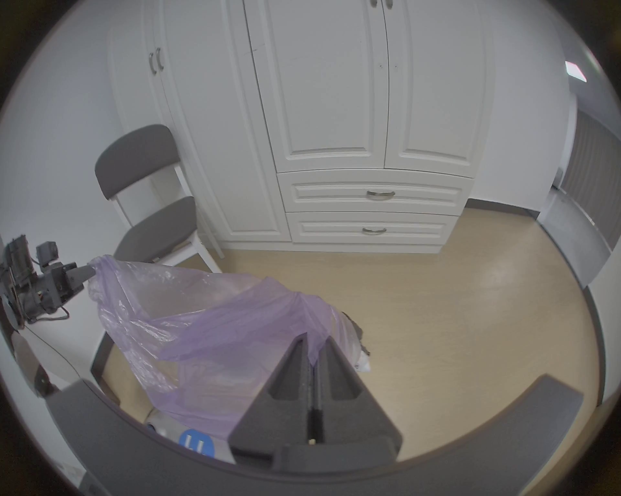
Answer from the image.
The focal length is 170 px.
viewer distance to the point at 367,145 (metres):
0.491
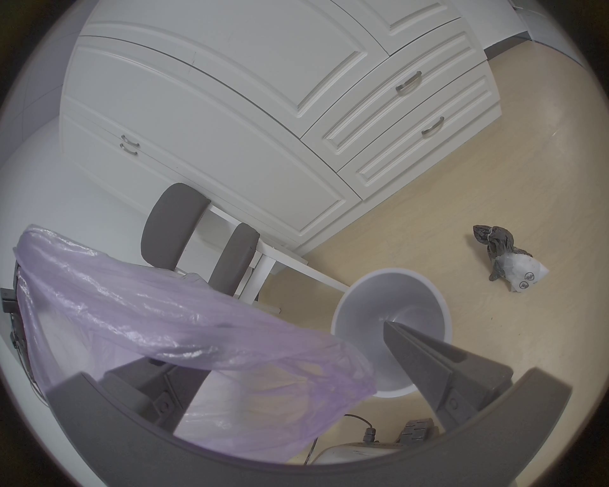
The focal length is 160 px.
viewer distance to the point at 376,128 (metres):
0.455
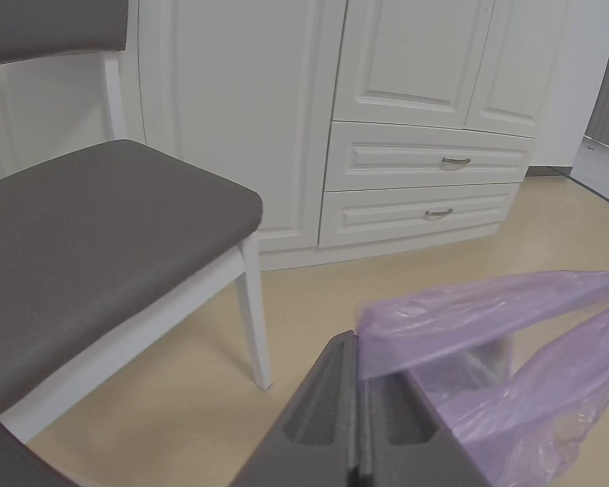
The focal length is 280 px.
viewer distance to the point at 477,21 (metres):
0.458
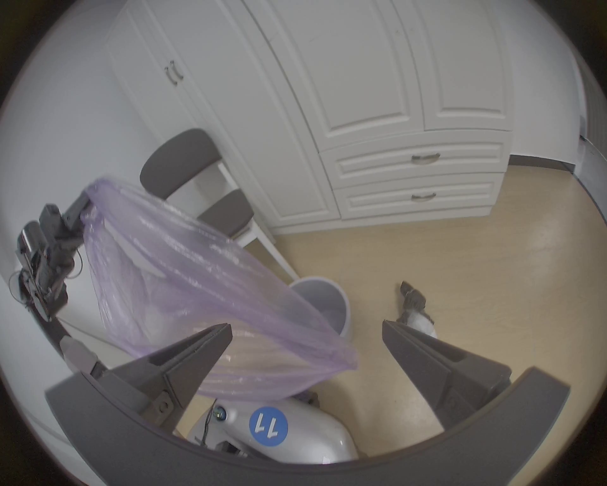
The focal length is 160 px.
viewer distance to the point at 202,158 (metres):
0.606
